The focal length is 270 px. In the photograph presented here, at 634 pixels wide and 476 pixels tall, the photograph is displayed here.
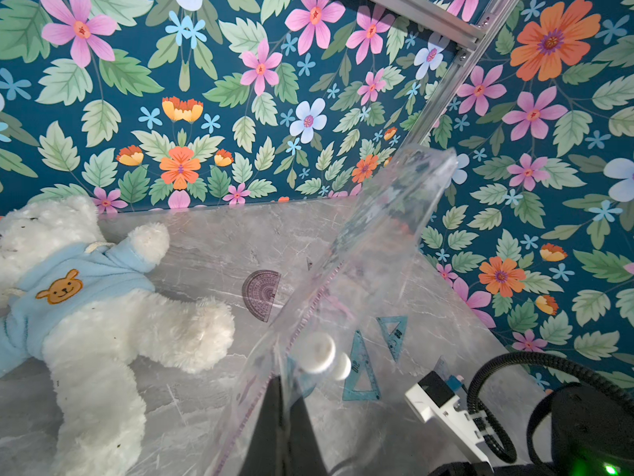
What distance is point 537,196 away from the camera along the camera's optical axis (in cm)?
61.2

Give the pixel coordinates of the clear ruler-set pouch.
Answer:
[372, 246]

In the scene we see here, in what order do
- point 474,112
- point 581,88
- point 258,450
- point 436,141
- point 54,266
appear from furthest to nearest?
1. point 436,141
2. point 474,112
3. point 581,88
4. point 54,266
5. point 258,450

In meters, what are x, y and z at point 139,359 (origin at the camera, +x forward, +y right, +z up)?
(0.310, -0.224, -0.143)

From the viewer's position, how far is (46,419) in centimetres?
24.0

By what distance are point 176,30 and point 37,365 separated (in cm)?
41.9

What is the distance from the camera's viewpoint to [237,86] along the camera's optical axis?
0.428m

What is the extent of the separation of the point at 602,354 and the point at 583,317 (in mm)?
67

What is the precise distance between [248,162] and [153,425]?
1.422ft

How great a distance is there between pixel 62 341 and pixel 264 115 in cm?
42.9

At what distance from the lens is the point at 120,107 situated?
13.94 inches

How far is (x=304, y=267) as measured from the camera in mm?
531

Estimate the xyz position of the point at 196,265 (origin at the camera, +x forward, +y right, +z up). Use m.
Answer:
(0.431, -0.206, -0.043)

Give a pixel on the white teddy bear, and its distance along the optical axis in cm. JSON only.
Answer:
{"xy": [85, 296], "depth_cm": 24.3}

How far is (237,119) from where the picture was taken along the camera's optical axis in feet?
1.525

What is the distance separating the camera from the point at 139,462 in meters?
0.254

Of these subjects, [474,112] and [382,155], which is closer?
[474,112]

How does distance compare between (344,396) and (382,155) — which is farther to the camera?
(382,155)

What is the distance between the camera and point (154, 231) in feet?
0.974
